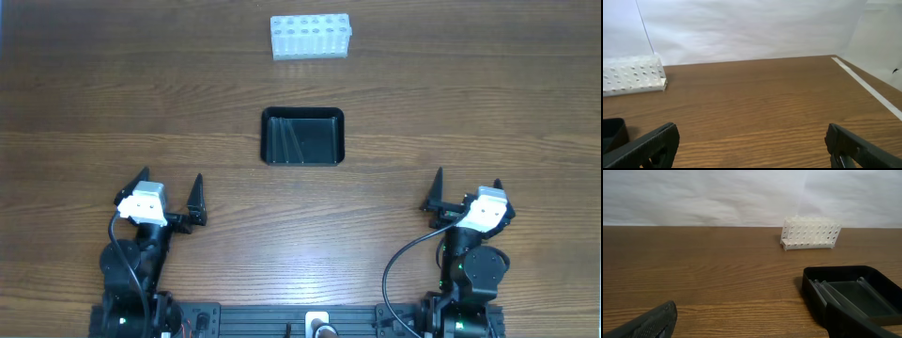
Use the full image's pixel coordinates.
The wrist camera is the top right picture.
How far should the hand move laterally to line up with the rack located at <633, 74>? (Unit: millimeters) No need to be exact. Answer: left: 324 mm
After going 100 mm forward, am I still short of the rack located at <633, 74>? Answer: yes
